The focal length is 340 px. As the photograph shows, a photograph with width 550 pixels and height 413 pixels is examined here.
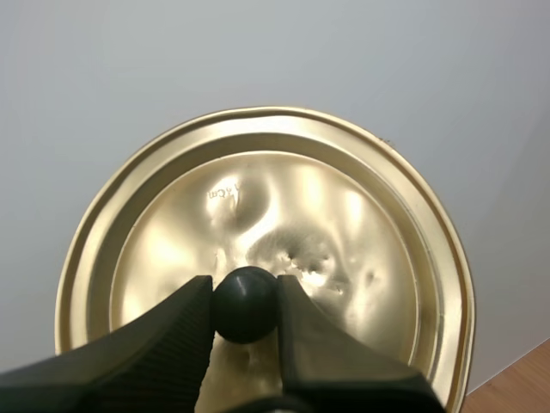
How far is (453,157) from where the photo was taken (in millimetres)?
410

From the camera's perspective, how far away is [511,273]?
18.44 inches

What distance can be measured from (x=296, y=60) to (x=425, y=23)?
0.156 m

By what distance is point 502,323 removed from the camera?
501 mm

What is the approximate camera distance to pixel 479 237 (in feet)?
1.442

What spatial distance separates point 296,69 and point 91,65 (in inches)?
9.03

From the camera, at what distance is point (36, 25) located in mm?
352

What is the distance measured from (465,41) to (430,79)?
0.188 ft

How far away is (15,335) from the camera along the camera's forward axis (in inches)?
17.04

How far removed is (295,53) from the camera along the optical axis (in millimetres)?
386

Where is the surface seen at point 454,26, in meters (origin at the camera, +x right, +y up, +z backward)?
(0.202, 0.209, -0.386)

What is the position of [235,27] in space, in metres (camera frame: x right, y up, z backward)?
(-0.051, 0.201, -0.375)

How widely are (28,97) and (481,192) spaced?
1.794 ft

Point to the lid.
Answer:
[344, 224]

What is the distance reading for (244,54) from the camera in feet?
1.253
